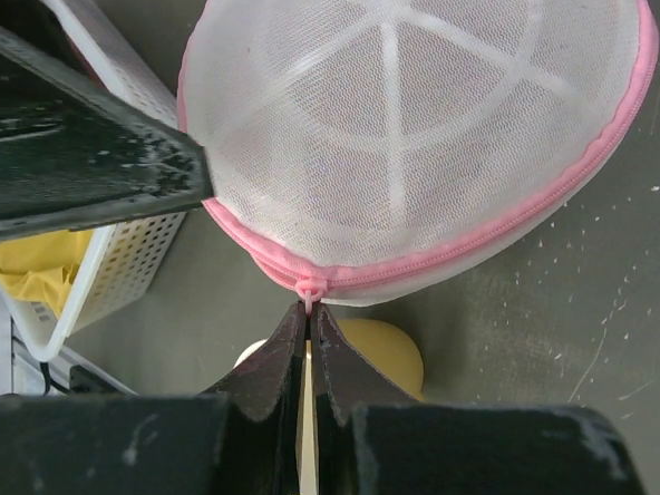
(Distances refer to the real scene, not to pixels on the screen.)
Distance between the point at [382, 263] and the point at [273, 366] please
59 mm
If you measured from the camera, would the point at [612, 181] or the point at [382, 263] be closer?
The point at [382, 263]
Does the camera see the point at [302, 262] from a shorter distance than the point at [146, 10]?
Yes
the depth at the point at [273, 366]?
90 mm
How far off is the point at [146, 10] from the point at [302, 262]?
404 mm
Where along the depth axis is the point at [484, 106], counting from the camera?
147 mm
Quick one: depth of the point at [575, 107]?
149 mm
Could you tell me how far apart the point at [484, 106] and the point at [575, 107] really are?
32 mm
